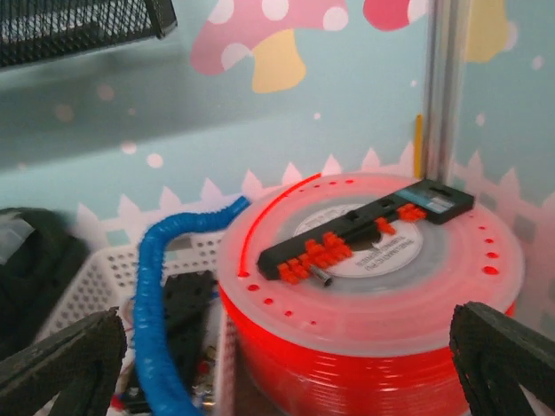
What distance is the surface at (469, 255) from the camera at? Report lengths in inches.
12.4

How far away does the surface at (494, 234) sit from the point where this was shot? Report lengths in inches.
13.3

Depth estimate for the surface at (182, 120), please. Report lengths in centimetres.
44.7

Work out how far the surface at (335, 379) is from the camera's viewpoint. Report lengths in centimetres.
26.8

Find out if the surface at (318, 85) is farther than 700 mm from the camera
Nope

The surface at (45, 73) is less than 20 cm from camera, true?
Nope

